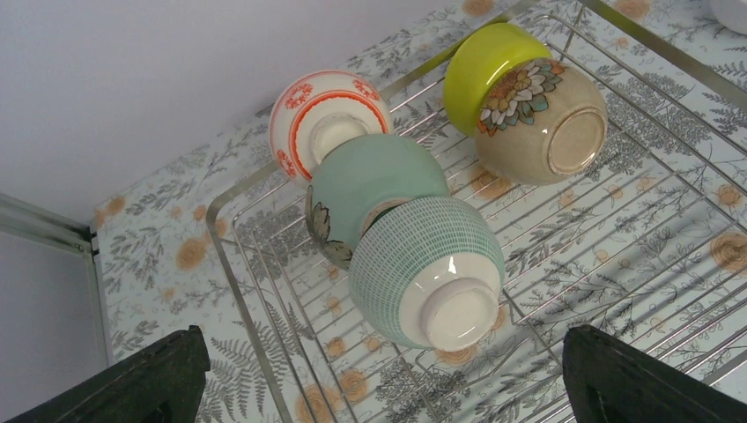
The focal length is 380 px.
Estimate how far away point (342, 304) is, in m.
0.40
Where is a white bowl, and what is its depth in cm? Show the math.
Location: (330, 109)
Edge pixels: (272, 152), (374, 87)
Size in the image = √((374 - 272)² + (152 - 87)²) = 121 px
True size ≈ 10.2 cm
Distance from the camera = focal length × true size / size in the image = 380 × 10.2 / 121 = 32.0 cm
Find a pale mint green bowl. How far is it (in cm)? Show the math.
Location: (380, 172)
Edge pixels: (310, 231), (424, 148)
Size in the image = √((424 - 310)² + (231 - 148)²) = 141 px
True size ≈ 10.7 cm
Distance from the camera = focal length × true size / size in the image = 380 × 10.7 / 141 = 28.8 cm
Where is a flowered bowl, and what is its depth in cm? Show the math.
Location: (540, 134)
Edge pixels: (517, 182), (567, 67)
Size in the image = √((567 - 517)² + (182 - 67)²) = 125 px
True size ≈ 10.0 cm
Distance from the camera = focal length × true size / size in the image = 380 × 10.0 / 125 = 30.4 cm
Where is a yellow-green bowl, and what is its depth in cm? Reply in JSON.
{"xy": [501, 46], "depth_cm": 33.4}
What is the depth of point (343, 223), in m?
0.26
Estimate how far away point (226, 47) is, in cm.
44.2
